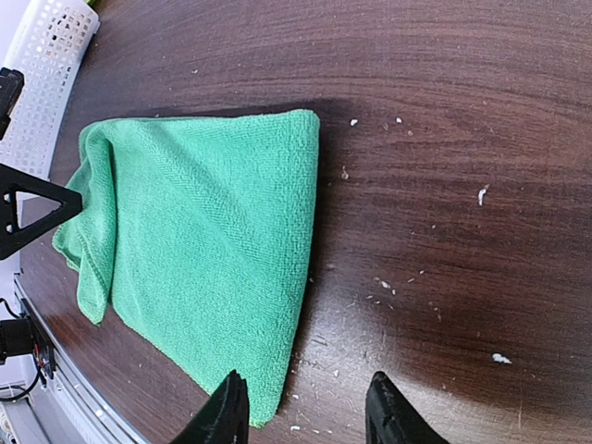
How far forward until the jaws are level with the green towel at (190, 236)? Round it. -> 9 cm.
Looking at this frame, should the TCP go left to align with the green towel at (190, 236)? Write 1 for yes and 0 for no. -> 1
